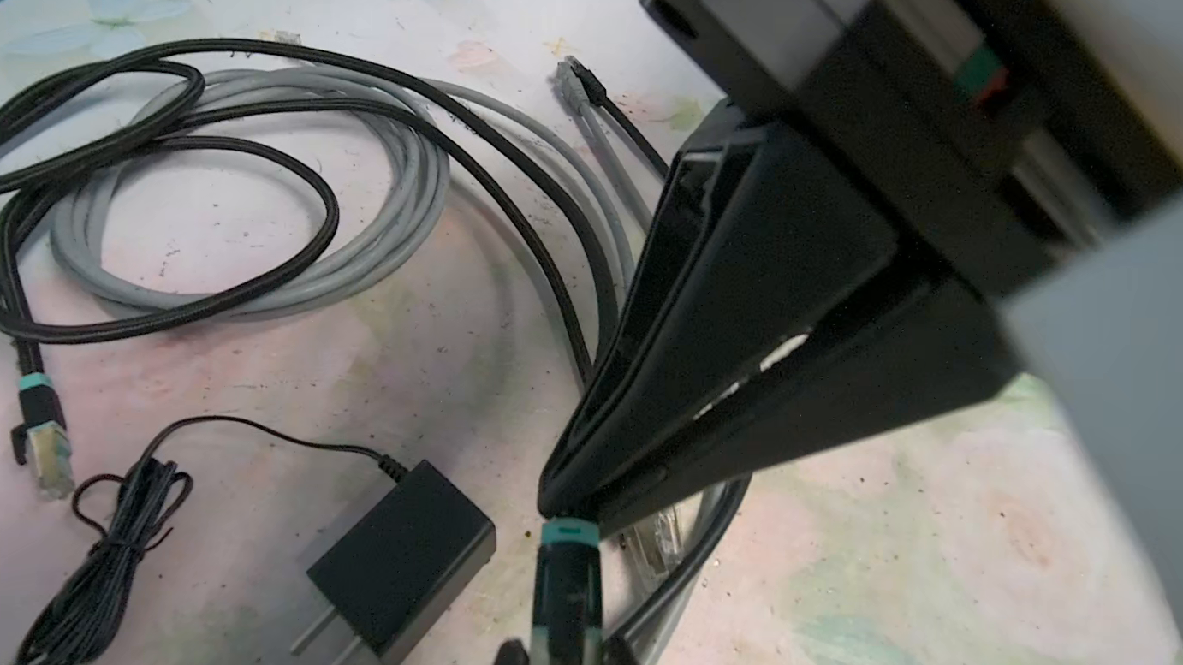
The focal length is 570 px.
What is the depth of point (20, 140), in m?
0.327
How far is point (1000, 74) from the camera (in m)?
0.071
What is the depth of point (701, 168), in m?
0.112
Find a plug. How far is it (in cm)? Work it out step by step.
Location: (408, 555)
Edge pixels: (339, 538), (429, 627)
Size in the image = sqrt((429 - 339)^2 + (627 - 538)^2) = 127 px
Real size: about 3.8 cm
Depth = focal length * real size / size in the image = 570 * 3.8 / 127 = 17.1 cm
